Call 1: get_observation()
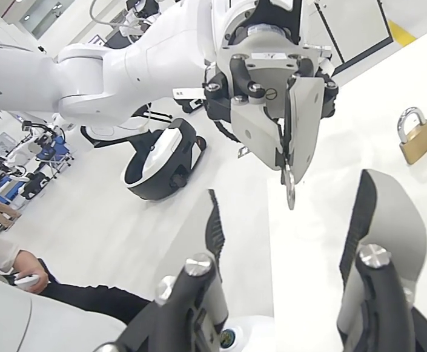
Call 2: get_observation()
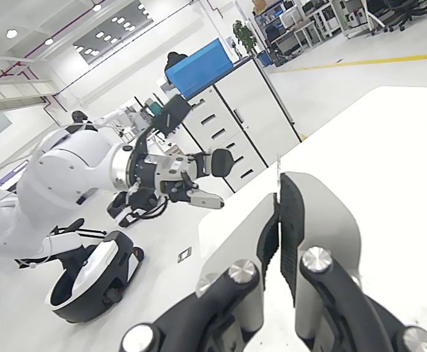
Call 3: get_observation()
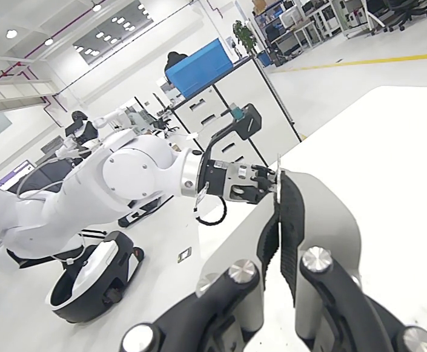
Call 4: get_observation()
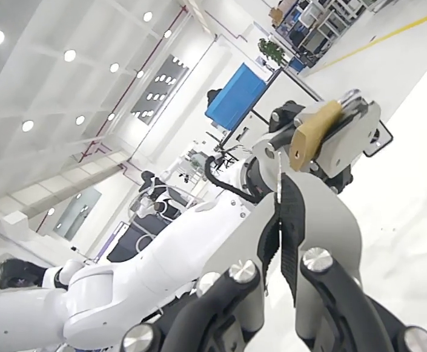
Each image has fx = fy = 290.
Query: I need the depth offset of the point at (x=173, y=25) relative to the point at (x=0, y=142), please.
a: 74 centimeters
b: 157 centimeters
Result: b: 157 centimeters
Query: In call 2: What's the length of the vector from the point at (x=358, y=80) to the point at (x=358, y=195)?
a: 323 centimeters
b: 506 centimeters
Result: a: 323 centimeters
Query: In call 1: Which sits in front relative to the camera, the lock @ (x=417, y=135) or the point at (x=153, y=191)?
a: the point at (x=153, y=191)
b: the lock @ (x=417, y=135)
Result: b: the lock @ (x=417, y=135)
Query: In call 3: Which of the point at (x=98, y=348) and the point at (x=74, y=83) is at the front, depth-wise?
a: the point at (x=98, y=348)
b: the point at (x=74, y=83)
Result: a: the point at (x=98, y=348)
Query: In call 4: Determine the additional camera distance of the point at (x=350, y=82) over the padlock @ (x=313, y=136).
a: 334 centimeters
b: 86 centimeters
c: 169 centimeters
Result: a: 334 centimeters
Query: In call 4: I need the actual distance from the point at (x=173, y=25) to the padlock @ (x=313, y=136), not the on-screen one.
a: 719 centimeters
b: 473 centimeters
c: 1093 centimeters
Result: a: 719 centimeters
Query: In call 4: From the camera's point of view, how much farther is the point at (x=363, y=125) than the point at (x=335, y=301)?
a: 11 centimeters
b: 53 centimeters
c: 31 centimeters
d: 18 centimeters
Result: a: 11 centimeters
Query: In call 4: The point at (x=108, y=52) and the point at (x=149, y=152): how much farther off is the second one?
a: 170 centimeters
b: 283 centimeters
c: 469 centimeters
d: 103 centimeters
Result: d: 103 centimeters
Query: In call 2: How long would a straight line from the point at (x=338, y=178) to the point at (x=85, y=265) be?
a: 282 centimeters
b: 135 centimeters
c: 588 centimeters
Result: a: 282 centimeters
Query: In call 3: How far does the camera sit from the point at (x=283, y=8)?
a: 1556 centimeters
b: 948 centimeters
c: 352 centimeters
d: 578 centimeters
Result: d: 578 centimeters
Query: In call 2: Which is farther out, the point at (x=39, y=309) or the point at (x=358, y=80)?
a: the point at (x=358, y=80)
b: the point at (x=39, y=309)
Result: b: the point at (x=39, y=309)
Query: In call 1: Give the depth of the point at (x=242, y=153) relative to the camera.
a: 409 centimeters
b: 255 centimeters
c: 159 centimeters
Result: b: 255 centimeters
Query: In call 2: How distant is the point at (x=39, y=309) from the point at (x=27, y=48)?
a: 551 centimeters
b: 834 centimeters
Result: a: 551 centimeters
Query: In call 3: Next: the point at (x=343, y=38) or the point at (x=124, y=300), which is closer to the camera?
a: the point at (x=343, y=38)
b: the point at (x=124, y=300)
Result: b: the point at (x=124, y=300)
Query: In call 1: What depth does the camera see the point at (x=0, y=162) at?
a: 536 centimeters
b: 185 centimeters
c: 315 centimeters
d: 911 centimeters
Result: a: 536 centimeters
